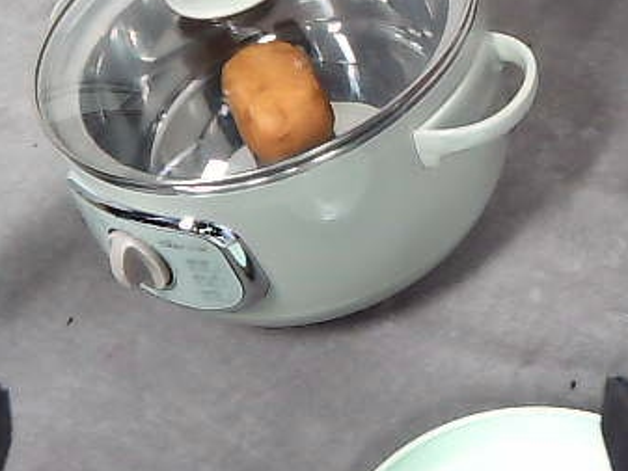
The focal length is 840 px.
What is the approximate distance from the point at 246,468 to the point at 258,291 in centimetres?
9.3

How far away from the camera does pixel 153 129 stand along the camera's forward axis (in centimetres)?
51.8

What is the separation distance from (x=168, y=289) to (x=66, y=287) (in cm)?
14.0

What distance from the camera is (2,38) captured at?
742 mm

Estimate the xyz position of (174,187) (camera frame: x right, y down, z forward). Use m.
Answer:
(-0.064, -0.022, 0.382)

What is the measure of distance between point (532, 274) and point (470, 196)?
2.48 inches

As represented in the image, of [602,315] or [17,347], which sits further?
[17,347]

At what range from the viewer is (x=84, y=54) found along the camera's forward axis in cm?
47.9

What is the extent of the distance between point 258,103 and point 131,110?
0.293 ft

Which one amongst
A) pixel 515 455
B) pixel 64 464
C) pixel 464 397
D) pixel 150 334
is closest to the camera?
pixel 515 455

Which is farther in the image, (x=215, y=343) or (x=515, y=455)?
(x=215, y=343)

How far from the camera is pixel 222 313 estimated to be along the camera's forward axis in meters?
0.444

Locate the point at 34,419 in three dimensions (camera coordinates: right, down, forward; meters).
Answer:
(-0.160, 0.106, 0.487)

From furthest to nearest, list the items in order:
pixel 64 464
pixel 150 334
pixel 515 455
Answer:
pixel 150 334
pixel 64 464
pixel 515 455

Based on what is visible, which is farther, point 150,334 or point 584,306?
point 150,334

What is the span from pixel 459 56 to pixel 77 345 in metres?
0.286

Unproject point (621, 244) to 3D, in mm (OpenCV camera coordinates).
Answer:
(165, 5, 454)

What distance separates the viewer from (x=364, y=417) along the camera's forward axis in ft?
1.421

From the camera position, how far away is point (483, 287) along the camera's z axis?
1.510 feet

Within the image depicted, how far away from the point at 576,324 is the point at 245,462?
0.602 feet

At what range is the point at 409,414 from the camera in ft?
1.405

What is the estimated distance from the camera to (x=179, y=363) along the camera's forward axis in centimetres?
48.3

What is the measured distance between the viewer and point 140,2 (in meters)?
0.502
